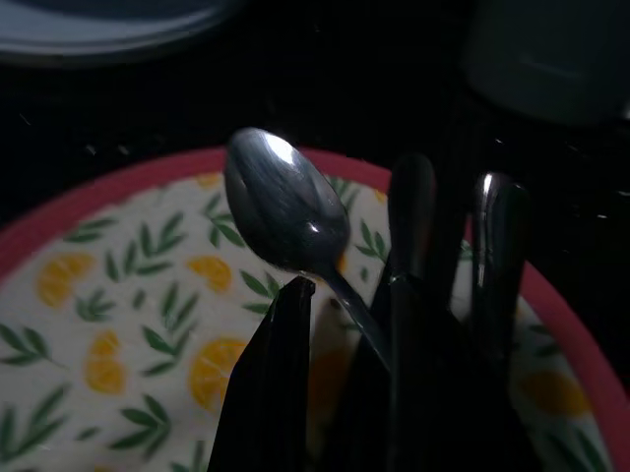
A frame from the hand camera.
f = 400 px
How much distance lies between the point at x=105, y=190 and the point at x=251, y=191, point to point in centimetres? 5.9 cm
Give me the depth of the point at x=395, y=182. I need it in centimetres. 16.4 cm
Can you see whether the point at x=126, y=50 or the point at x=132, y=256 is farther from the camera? the point at x=126, y=50
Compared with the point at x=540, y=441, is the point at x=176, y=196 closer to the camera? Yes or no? no
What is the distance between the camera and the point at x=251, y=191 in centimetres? 15.3 cm
